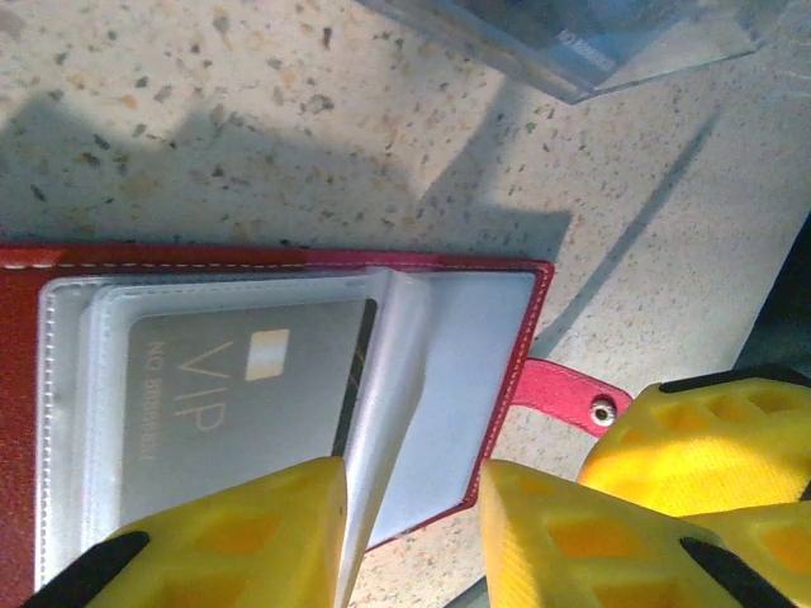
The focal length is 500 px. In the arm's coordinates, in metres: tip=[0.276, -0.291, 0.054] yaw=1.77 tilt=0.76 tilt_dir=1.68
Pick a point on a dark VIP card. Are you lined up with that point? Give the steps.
Dark VIP card: at (241, 395)
Spot straight below the gripper: (313, 397)
Offset right in the image ~ -0.015 m
Offset up in the image ~ 0.009 m
Image right, in the arm's axes = (cos(yaw), sin(yaw)) = (cos(1.77), sin(1.77)) = (-0.198, 0.980)
Image up, in the arm's axes = (-sin(yaw), cos(yaw)) = (-0.980, -0.198)
Move = offset right * image right + offset up * image up = -0.015 * (-0.198, 0.980) + 0.009 * (-0.980, -0.198) = (-0.006, -0.016) m
Goal = tip + move = (0.276, -0.291) + (-0.006, -0.016) = (0.270, -0.307) m
Length of the move = sqrt((-0.006)**2 + (-0.016)**2) = 0.017 m
Lined up (within 0.02 m)? 0.017 < 0.02, so yes
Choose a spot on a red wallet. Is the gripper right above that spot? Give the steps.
Red wallet: at (545, 386)
Spot straight below the gripper: (313, 397)
Offset right in the image ~ 0.101 m
Offset up in the image ~ -0.052 m (as if seen from straight overhead; perspective puts the point's pixel above the landing spot)
Image right, in the arm's axes = (cos(yaw), sin(yaw)) = (cos(1.77), sin(1.77)) = (-0.198, 0.980)
Image up, in the arm's axes = (-sin(yaw), cos(yaw)) = (-0.980, -0.198)
Move = offset right * image right + offset up * image up = 0.101 * (-0.198, 0.980) + (-0.052) * (-0.980, -0.198) = (0.031, 0.109) m
Goal = tip + move = (0.276, -0.291) + (0.031, 0.109) = (0.307, -0.182) m
Length of the move = sqrt(0.031**2 + 0.109**2) = 0.113 m
Lined up (within 0.02 m)? 0.113 >= 0.02, so no
